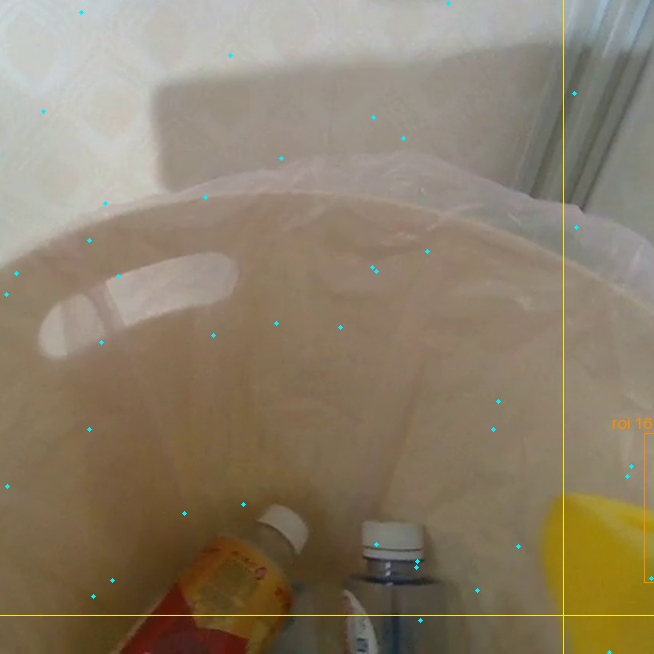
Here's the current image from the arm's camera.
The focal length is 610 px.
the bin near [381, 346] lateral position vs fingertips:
5.6 centimeters to the right.
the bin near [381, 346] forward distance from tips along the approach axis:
18.1 centimeters.
